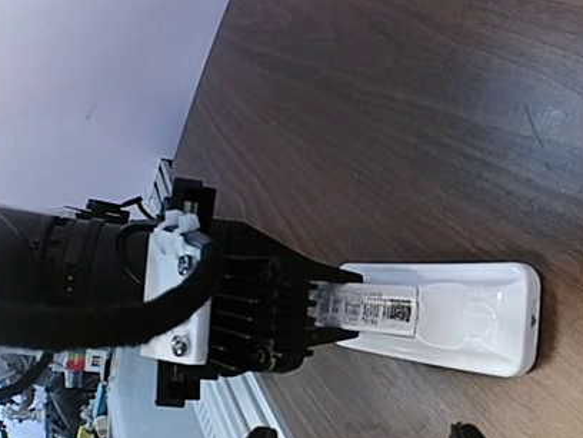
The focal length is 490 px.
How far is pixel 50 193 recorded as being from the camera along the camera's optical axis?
2.422 feet

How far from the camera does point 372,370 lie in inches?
10.78

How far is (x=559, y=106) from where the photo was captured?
18.8 cm

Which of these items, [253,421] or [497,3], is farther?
[253,421]

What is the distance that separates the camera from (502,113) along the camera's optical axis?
217mm

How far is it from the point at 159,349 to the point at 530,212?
16.2 cm

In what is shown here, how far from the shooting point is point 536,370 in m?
0.18

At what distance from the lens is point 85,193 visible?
2.492 ft

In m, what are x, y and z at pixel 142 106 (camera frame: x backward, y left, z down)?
(-0.724, 0.237, -0.171)

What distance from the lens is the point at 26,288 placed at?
162mm

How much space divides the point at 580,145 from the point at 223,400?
38.5 cm

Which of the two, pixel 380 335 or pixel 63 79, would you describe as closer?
pixel 380 335

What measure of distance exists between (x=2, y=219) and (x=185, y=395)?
0.344 ft

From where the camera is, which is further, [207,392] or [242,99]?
[242,99]

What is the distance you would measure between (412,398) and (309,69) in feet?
0.90

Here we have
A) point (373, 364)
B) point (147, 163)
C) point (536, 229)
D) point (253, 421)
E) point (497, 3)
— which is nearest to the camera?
point (536, 229)

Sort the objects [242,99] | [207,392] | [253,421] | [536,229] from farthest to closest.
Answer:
[242,99]
[207,392]
[253,421]
[536,229]

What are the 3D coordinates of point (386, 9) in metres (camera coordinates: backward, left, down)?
(-0.314, -0.064, -0.147)

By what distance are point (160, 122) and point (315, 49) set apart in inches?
16.51

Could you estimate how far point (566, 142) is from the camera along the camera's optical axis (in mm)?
183

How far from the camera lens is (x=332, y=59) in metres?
0.37

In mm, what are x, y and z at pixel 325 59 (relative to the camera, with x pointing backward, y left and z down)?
(-377, -26, -128)

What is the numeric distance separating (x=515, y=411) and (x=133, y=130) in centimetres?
68.9
